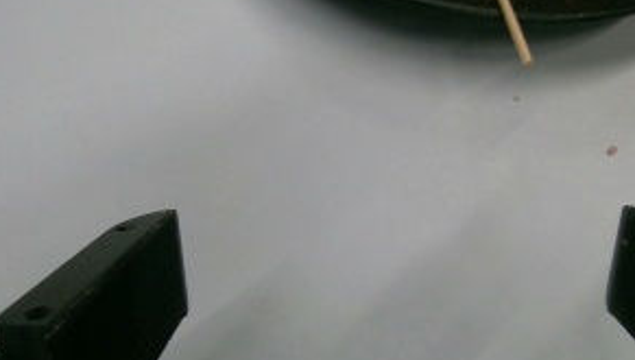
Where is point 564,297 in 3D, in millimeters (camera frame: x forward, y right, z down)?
(123, 67, 32)

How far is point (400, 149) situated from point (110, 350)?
4.11 inches

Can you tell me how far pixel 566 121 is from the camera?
155 millimetres

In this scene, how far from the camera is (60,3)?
0.186 m

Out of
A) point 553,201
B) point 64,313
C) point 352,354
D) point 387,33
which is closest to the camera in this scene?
point 64,313

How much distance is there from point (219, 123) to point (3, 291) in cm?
7.4

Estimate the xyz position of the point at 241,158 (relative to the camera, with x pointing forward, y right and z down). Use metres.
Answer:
(0.148, -0.023, -0.007)

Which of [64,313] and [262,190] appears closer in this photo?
[64,313]

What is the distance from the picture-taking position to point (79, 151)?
0.490 feet

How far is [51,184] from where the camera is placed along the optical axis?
143 millimetres

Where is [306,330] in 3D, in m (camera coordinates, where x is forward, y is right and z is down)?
(0.120, -0.003, 0.038)

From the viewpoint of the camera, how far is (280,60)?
170 mm

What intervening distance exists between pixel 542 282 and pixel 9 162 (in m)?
0.159

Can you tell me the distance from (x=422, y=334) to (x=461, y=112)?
76 mm

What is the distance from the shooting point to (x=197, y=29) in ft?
0.585

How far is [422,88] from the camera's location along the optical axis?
0.163 meters

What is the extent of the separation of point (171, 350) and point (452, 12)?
0.127 metres

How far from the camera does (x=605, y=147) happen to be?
14.9 cm

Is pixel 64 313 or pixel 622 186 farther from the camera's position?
pixel 622 186

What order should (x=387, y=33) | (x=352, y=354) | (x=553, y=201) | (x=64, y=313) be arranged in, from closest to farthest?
(x=64, y=313) < (x=352, y=354) < (x=553, y=201) < (x=387, y=33)

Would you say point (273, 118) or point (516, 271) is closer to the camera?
point (516, 271)

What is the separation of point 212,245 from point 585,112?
0.130m

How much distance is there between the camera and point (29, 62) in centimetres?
16.9
